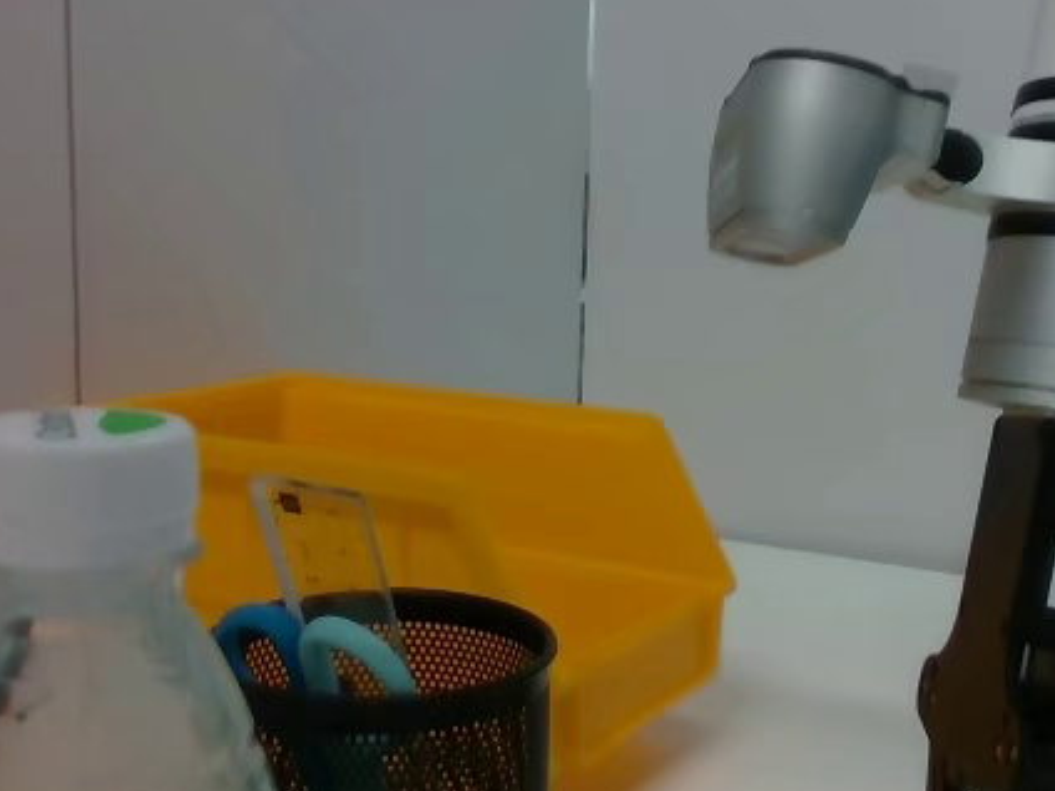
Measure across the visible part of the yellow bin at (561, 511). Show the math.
Physical span ≈ 23.2 cm
Opposite edges: (204, 388), (707, 680)
Apparent span = √((707 − 204)² + (680 − 388)²) = 582 px
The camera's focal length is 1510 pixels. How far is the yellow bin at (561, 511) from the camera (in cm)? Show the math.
Depth = focal length × physical span ÷ apparent span = 1510 × 23.2 ÷ 582 = 60.2 cm
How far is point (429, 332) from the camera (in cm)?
77.1
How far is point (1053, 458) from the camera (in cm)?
35.1
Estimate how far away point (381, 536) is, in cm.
48.3
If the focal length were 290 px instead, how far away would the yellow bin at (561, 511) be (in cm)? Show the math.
Depth = focal length × physical span ÷ apparent span = 290 × 23.2 ÷ 582 = 11.6 cm
